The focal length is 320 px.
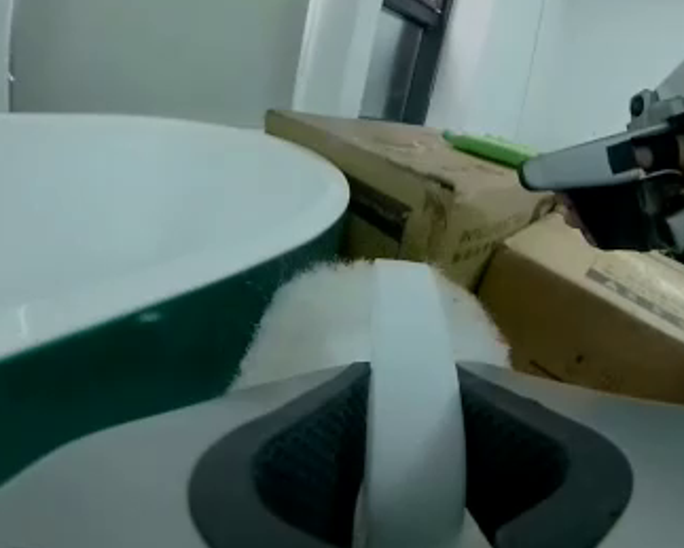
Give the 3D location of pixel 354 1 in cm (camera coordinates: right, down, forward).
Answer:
(0.9, -75.6, 69.5)

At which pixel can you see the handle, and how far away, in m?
[414, 398], 0.090 m

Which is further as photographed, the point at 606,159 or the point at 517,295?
the point at 517,295

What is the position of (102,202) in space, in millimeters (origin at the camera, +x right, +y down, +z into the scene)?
(-433, -110, 513)

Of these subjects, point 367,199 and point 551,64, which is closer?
point 367,199

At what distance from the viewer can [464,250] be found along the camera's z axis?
39.4cm

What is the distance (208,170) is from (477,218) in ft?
1.524

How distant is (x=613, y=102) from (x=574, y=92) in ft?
1.117

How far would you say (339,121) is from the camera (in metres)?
0.641

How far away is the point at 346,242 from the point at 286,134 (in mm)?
256

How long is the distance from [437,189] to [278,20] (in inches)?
32.18

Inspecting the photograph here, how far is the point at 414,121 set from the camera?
63.99 inches

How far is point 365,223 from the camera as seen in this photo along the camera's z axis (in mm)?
444

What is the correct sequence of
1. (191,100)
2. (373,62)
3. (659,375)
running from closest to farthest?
(659,375)
(191,100)
(373,62)

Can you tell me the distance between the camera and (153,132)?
52.4 centimetres

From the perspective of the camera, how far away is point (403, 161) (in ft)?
1.314

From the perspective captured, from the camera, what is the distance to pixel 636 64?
1515 mm

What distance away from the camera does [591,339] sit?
0.371 metres
